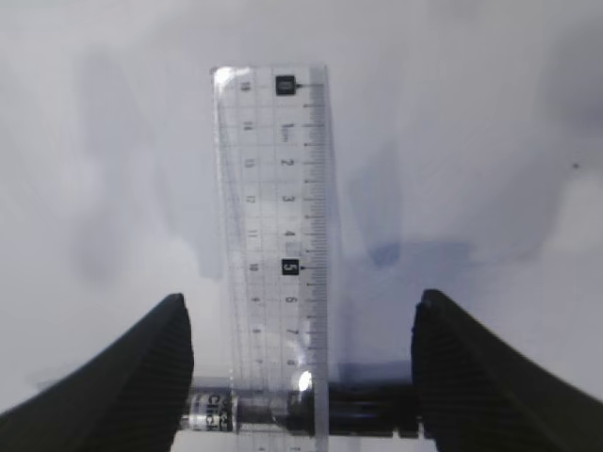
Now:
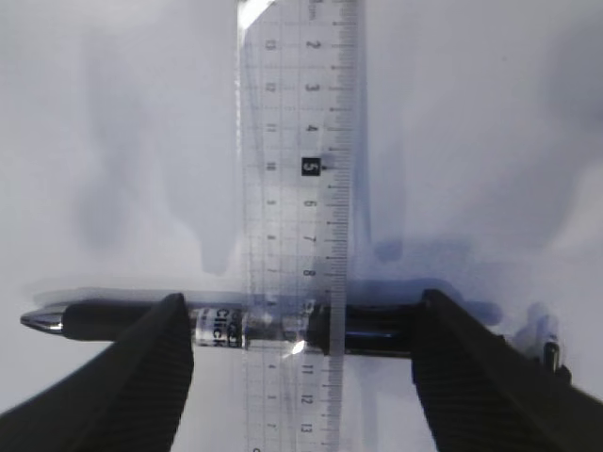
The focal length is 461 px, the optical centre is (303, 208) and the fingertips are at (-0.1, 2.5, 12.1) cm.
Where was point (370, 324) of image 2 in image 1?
[353, 406]
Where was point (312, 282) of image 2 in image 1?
[296, 371]
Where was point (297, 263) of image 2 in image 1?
[281, 353]
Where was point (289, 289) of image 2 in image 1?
[275, 378]
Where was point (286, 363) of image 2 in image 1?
[275, 445]
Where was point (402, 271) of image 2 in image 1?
[381, 354]
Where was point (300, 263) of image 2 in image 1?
[284, 354]
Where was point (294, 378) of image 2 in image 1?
out of view
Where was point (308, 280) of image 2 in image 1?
[292, 369]
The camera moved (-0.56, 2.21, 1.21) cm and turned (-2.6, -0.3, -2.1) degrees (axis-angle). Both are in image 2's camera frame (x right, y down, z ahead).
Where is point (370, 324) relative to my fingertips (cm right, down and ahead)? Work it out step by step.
Same point in image 1: (353, 406)
Lens distortion: small
With the camera's turn undone = (353, 406) rotated by (2.6, 0.3, 2.1) degrees = (348, 383)
Parallax in y = 383 − 324 = 59 px
Pixels from centre = 383 − 208 = 175 px
Depth = (focal length × move down − pixels from centre × move ahead) / parallax = (461 × 2.21 − 175 × 1.21) / 59 = (1018.81 − 211.75) / 59 = 807.06 / 59 = 13.7 cm
Right of the camera = (x − centre x) × depth / focal length = (370 − 303) × 13.7 / 461 = 2.0 cm
Down from the camera = (y − centre y) × depth / focal length = (324 − 208) × 13.7 / 461 = 3.4 cm
Offset = (right, down, depth) − fingertips = (2.0, 3.4, 13.7) − (-0.1, 2.5, 12.1) = (2.1, 0.9, 1.6) cm
Is that point where the fingertips would close? maybe
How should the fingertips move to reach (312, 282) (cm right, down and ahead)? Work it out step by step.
Same point in image 1: (296, 371)
Lens distortion: small
With the camera's turn undone = (296, 371) rotated by (2.6, 0.3, 2.1) degrees = (293, 347)
Parallax in y = 347 − 282 = 65 px
Pixels from centre = 347 − 208 = 139 px
Depth = (focal length × move down − pixels from centre × move ahead) / parallax = (461 × 2.21 − 139 × 1.21) / 65 = (1018.81 − 168.19) / 65 = 850.62 / 65 = 13.1 cm
Right of the camera = (x − centre x) × depth / focal length = (312 − 303) × 13.1 / 461 = 0.3 cm
Down from the camera = (y − centre y) × depth / focal length = (282 − 208) × 13.1 / 461 = 2.1 cm
Offset = (right, down, depth) − fingertips = (0.3, 2.1, 13.1) − (-0.1, 2.5, 12.1) = (0.4, -0.4, 1.0) cm
Is that point where the fingertips would close? maybe
